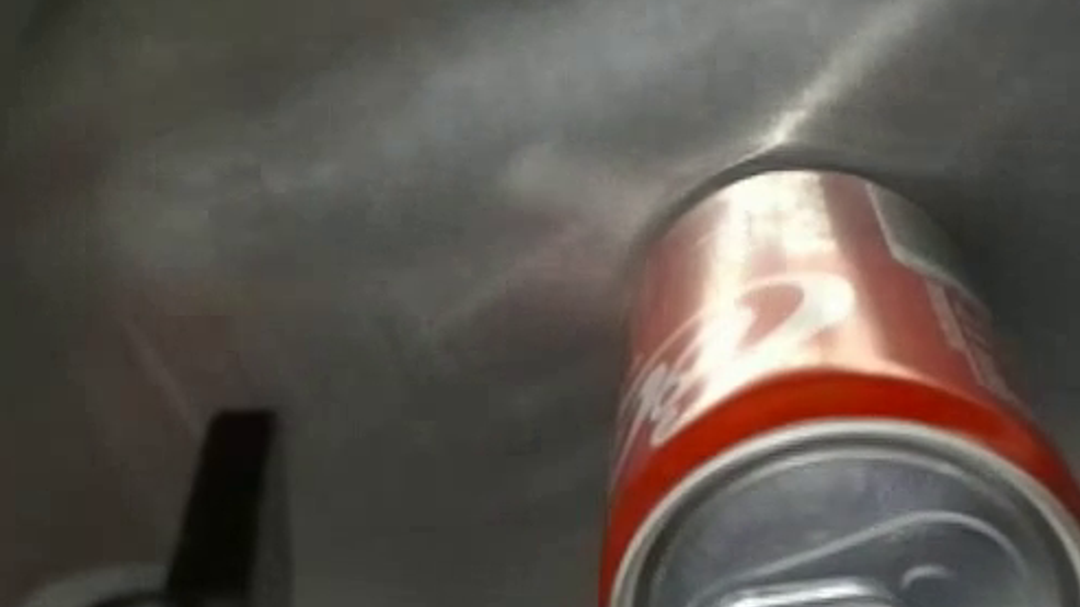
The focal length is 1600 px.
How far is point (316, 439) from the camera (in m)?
0.290
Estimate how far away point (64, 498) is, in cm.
25.3
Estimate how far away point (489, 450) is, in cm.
28.7
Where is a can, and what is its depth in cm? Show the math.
Position in the image: (853, 586)
Opposite edges: (612, 489), (1078, 489)
Apparent size = 1078 - 612 = 466 px
Actual size ≈ 5.0 cm
Depth = focal length × actual size / apparent size = 1600 × 5.0 / 466 = 17.2 cm
